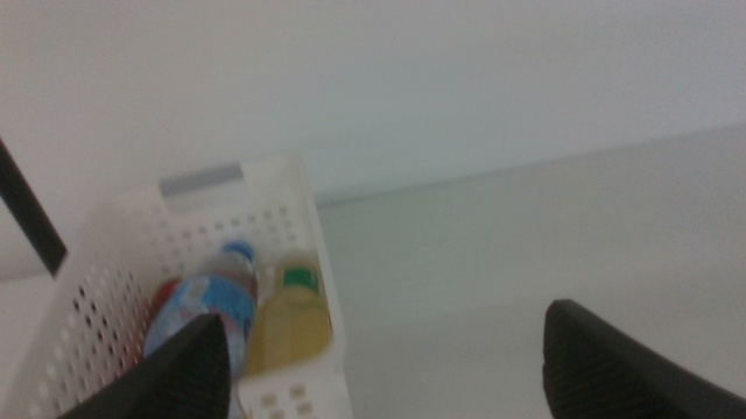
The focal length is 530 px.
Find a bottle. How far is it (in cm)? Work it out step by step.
Position in the image: (218, 290)
Edges: (171, 294), (254, 312)
Size in the image = sqrt((254 - 171)^2 + (312 - 294)^2) = 85 px
True size ≈ 6.2 cm
Depth = focal length * true size / size in the image = 530 * 6.2 / 85 = 38.7 cm
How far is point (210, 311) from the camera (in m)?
0.374
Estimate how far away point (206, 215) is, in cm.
47.6
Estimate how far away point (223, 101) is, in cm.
58.1
